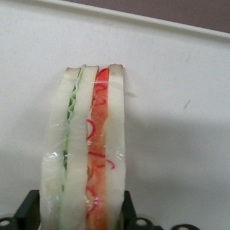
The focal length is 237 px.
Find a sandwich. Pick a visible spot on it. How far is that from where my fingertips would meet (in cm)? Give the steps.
Where the fingertips would meet: at (80, 201), depth ≈ 16.3 cm
Sandwich: at (84, 152), depth ≈ 14.2 cm
Forward = object depth - fingertip depth = 14.2 - 16.3 = -2.1 cm
Right of the fingertips ≈ 0.4 cm
Down from the fingertips ≈ -3.6 cm
Distance = sqrt(forward^2 + right^2 + down^2) = sqrt((-2.1)^2 + 0.4^2 + (-3.6)^2) = 4.2 cm
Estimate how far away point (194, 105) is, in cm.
19.6
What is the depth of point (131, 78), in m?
0.194
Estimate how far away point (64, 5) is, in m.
0.185
